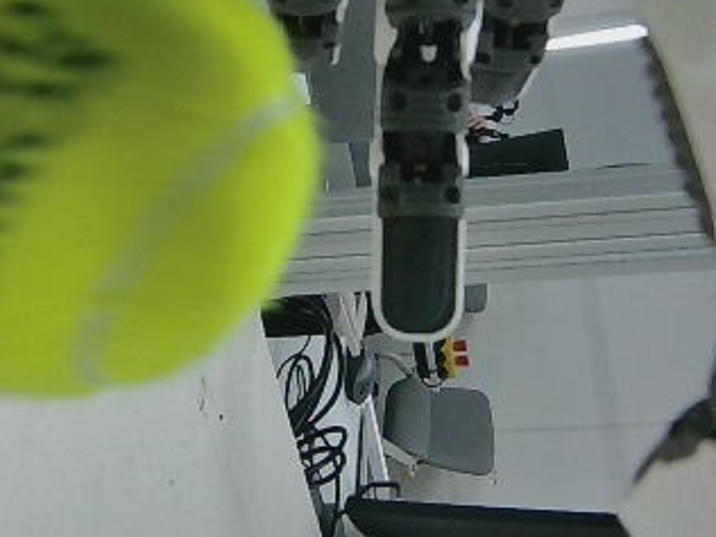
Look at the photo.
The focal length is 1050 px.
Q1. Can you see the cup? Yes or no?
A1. no

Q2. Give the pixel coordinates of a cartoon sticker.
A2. No cartoon sticker in view, so I can't say.

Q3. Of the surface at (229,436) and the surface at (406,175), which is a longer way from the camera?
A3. the surface at (229,436)

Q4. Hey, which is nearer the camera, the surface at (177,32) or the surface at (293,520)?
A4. the surface at (177,32)

